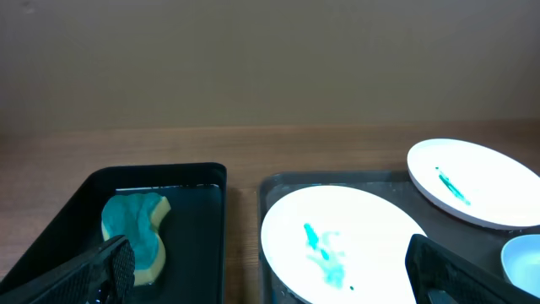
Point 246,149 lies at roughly 52.0 cm from the camera.
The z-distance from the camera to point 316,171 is 42.8 cm.
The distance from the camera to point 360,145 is 54.5 cm.
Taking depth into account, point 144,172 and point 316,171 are 25.3 cm apart.
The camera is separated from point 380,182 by 42.9 cm.
